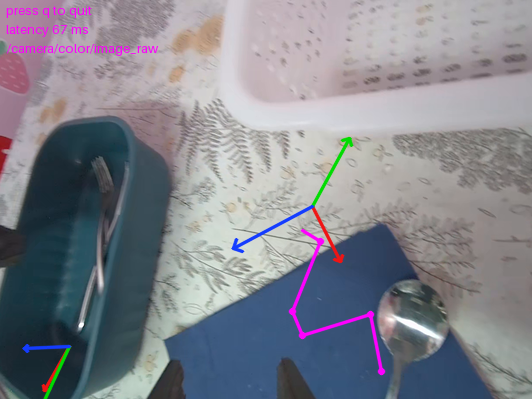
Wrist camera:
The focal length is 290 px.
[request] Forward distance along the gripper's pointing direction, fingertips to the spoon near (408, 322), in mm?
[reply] 64 mm
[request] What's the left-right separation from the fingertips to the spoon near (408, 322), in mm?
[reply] right by 108 mm
